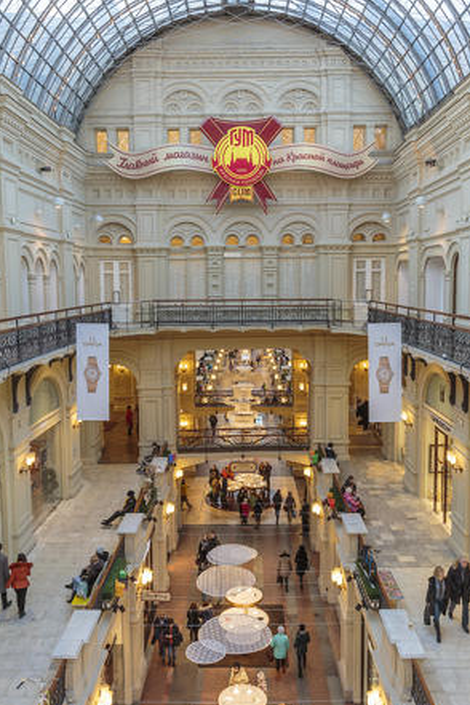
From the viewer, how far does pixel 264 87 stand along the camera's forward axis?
88.8 feet

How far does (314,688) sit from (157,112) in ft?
72.0

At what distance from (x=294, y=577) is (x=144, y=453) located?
8.13 metres

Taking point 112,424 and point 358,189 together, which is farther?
point 112,424

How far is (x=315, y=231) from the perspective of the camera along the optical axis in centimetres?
2760

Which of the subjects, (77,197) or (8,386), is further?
(77,197)

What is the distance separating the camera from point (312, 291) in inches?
1094

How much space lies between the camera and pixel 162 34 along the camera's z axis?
27.2 m

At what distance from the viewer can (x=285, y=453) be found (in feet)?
88.9

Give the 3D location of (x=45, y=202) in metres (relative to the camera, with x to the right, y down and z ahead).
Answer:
(-6.34, -5.03, 21.59)

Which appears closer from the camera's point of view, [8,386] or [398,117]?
[8,386]

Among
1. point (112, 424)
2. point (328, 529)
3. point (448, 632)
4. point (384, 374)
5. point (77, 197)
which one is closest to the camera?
point (448, 632)

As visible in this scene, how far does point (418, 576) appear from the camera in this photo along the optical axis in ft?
48.6

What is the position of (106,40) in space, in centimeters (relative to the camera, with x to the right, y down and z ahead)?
(-520, -1259, 2590)

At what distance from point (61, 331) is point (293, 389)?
16576mm

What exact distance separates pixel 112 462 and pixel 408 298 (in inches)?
528

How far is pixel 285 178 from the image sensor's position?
27152 millimetres

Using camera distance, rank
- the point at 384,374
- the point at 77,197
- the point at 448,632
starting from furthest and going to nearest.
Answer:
1. the point at 77,197
2. the point at 384,374
3. the point at 448,632

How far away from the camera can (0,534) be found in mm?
15939

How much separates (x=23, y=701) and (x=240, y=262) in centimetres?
1999

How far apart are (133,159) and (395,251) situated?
11.5m

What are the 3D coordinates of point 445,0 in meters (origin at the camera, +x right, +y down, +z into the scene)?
(6.47, -10.82, 19.65)

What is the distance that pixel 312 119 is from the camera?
27.2 meters
